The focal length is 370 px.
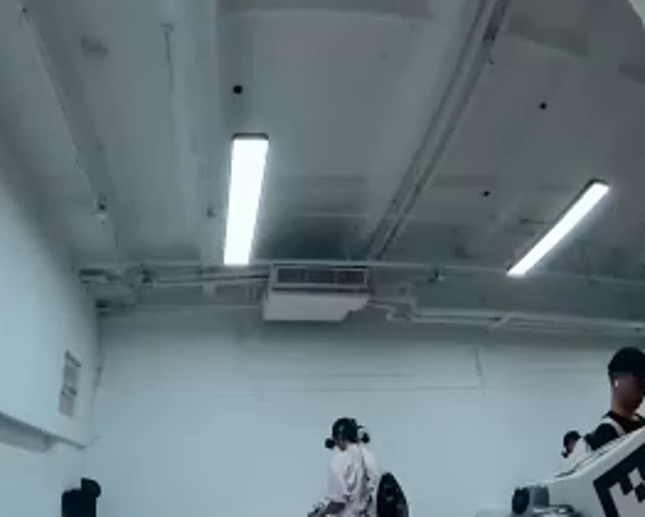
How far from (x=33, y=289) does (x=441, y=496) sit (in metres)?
4.411

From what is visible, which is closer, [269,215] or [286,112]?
[286,112]

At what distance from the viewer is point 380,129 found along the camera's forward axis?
3131 millimetres

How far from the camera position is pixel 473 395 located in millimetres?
4506

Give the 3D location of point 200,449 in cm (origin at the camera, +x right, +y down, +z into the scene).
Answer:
(-107.0, 186.1, 322.4)

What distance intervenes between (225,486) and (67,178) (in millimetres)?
3117

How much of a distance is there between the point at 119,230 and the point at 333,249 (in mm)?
2261

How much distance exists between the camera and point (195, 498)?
2943mm

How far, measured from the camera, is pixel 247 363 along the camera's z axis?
3.896 meters

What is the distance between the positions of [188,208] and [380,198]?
5.789ft

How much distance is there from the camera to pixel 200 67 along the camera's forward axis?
2165mm

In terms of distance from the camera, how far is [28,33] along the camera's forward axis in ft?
4.473

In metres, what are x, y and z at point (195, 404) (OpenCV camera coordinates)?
(-1.205, 1.482, 3.470)

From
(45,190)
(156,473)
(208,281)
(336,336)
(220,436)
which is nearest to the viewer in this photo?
(45,190)

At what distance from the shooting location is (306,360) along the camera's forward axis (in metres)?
4.113

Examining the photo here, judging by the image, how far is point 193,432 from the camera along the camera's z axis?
129.93 inches

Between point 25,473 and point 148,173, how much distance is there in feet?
8.318

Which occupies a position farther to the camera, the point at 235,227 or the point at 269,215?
the point at 269,215

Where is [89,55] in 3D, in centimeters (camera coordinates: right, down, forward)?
(-120.2, -129.7, 187.7)

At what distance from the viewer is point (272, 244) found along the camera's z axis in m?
4.010

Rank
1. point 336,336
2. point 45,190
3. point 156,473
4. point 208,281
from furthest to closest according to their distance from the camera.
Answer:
point 336,336 > point 208,281 > point 156,473 > point 45,190

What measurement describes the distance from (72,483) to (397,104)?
4193 millimetres
